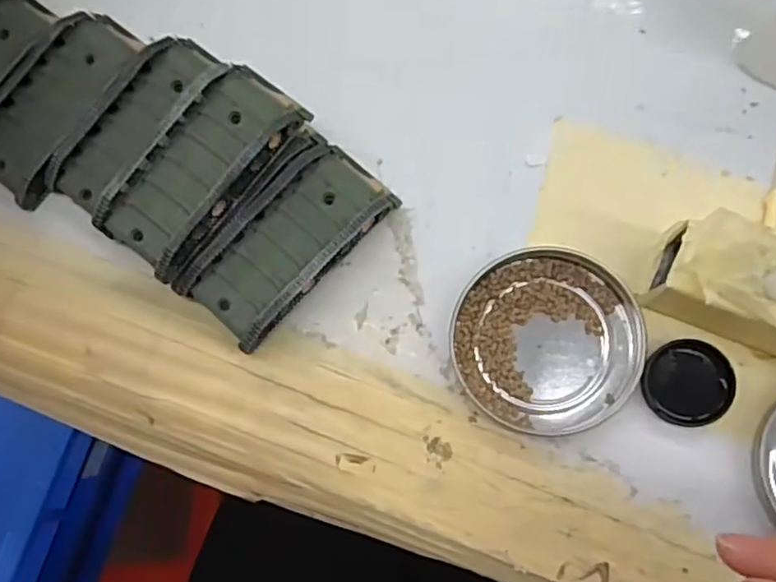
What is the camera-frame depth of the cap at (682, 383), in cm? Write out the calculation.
Edges: (639, 383), (736, 383)
True size parallel to the image plane ≈ 4.1 cm
Size in the image = 736 - 639 = 97 px
Focal length ≈ 660 px
Distance from the camera = focal length * true size / size in the image = 660 * 4.1 / 97 = 27.9 cm
